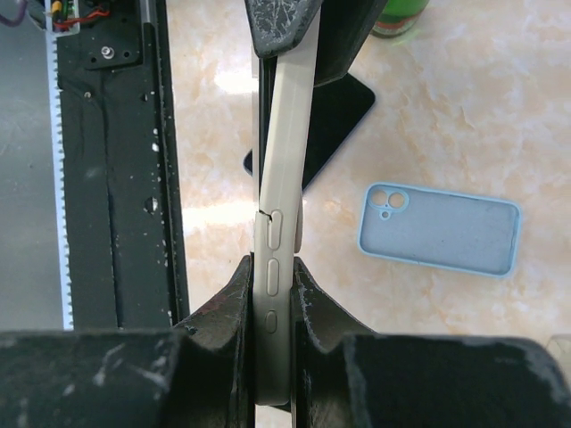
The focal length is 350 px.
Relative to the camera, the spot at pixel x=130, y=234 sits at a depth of 38.9 centimeters.
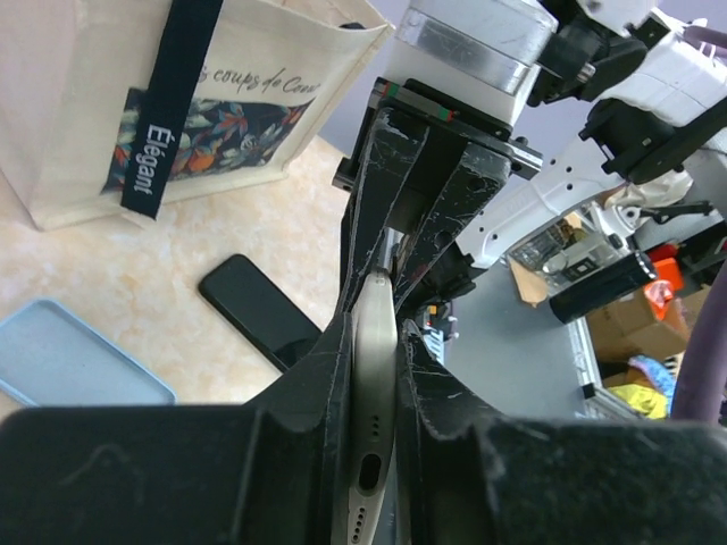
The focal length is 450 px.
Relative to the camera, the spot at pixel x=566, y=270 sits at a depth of 101.0 centimeters.
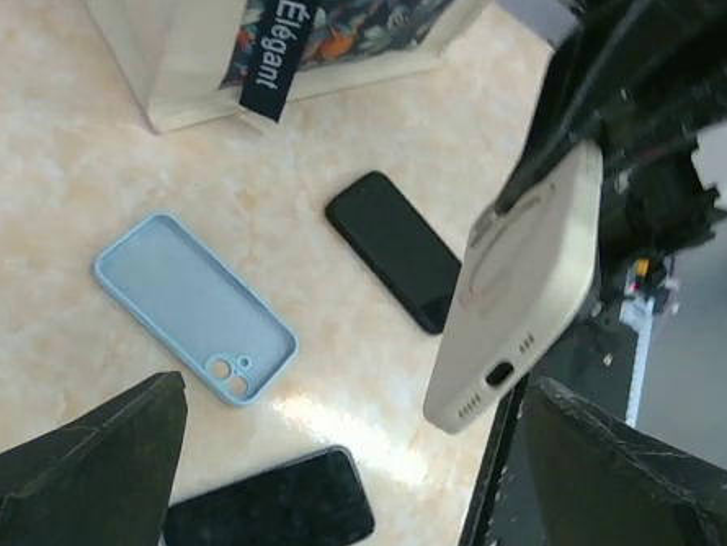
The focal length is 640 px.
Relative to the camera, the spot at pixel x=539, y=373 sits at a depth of 59.3 centimeters.
